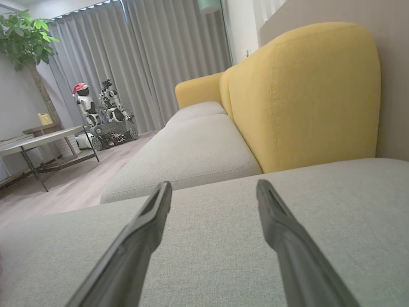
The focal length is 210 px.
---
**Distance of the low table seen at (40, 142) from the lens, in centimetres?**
191

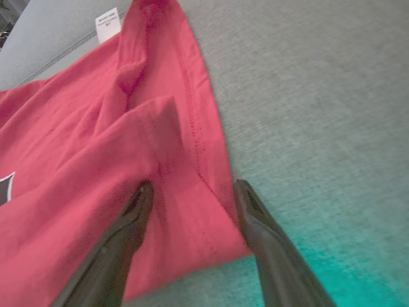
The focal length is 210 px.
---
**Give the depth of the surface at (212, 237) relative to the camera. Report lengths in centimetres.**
9

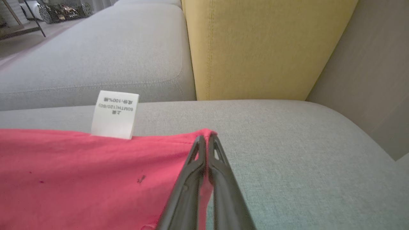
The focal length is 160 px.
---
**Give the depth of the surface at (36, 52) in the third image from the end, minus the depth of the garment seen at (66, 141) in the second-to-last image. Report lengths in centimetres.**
275

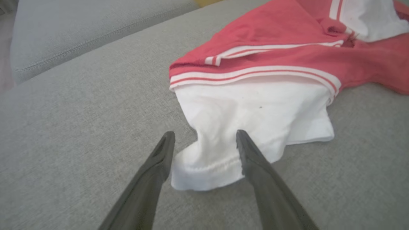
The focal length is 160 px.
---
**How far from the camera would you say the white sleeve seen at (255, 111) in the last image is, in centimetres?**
13

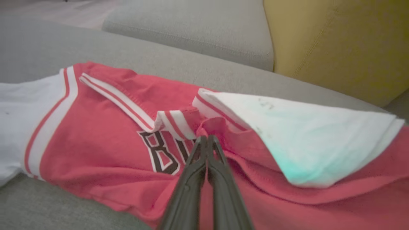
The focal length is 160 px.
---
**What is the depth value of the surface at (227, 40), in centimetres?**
45

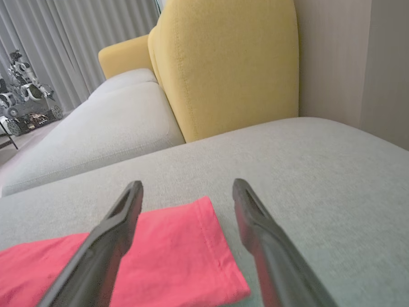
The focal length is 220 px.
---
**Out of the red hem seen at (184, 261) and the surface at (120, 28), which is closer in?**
red hem seen at (184, 261)

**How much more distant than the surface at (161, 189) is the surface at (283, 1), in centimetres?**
19

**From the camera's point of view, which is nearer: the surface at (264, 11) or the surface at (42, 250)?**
surface at (42, 250)

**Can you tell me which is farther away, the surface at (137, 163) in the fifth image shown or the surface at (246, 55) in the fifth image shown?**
surface at (246, 55) in the fifth image shown

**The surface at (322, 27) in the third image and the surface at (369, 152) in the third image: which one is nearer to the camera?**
surface at (369, 152) in the third image

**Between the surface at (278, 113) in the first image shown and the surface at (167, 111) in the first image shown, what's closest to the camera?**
surface at (278, 113) in the first image shown

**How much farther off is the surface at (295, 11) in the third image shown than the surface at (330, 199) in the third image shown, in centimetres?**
10

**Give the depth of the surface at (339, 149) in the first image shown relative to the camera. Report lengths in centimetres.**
56

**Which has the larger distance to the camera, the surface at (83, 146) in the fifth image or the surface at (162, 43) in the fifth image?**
surface at (162, 43) in the fifth image

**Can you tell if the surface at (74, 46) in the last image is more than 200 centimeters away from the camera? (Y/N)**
Y.

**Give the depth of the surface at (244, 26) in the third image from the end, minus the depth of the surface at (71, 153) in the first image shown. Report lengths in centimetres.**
-307

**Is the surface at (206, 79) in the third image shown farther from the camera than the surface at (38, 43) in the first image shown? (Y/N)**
N.

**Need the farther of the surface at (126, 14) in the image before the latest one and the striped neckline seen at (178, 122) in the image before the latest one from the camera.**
surface at (126, 14) in the image before the latest one

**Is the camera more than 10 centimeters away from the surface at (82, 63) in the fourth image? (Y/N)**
Y.

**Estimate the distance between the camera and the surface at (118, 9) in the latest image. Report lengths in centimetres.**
314

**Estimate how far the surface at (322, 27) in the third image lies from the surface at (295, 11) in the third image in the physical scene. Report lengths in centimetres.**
7

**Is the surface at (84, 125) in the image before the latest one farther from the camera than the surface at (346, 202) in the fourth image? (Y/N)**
Y.

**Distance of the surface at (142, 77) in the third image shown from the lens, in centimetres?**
41

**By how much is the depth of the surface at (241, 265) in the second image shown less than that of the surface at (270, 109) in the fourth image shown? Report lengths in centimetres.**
4

